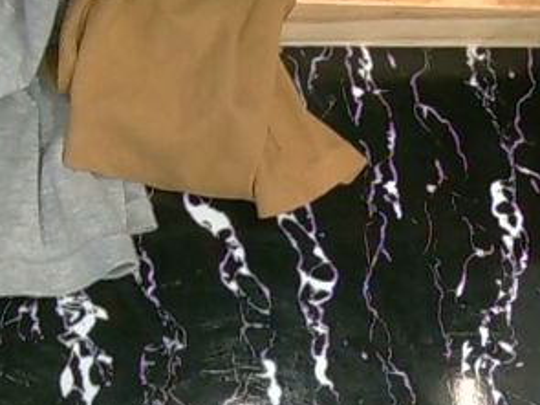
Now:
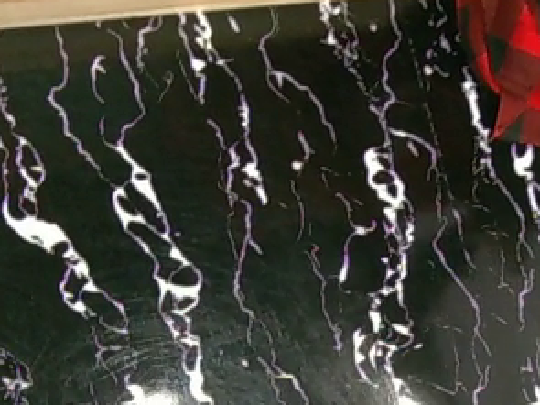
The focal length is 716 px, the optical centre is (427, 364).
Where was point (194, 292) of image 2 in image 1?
[329, 287]
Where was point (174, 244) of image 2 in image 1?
[318, 243]
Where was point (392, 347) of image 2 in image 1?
[496, 362]
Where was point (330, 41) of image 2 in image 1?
[472, 83]
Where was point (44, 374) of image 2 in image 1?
[197, 339]
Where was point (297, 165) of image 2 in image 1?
[431, 188]
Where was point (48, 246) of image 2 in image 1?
[215, 231]
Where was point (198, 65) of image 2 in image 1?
[358, 92]
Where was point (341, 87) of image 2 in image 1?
[478, 123]
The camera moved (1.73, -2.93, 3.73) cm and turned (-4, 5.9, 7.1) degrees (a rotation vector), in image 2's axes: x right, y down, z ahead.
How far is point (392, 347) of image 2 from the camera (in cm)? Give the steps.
In image 1: (496, 362)
Lens distortion: small
Corrected for the turn = (496, 362) rotated by (4, -5.9, -7.1) degrees = (418, 308)
Shift in y = 308 - 347 = -39 px
Pixels from centre = 308 - 364 = -56 px
Depth = (focal length * move down - pixels from centre * move ahead) / shift = (716 * (-2.93) - (-56) * 3.73) / (-39) = (-2097.88 - (-208.88)) / (-39) = -1889 / (-39) = 48.4 cm
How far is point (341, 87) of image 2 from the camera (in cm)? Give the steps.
In image 1: (478, 123)
Lens distortion: small
Corrected for the turn = (478, 123) rotated by (4, -5.9, -7.1) degrees = (371, 66)
Shift in x = 371 - 341 = 30 px
Pixels from centre = 371 - 427 = -56 px
Depth = (focal length * move right - pixels from centre * move ahead) / shift = (716 * 1.73 - (-56) * 3.73) / 30 = (1238.68 - (-208.88)) / 30 = 1447.56 / 30 = 48.3 cm
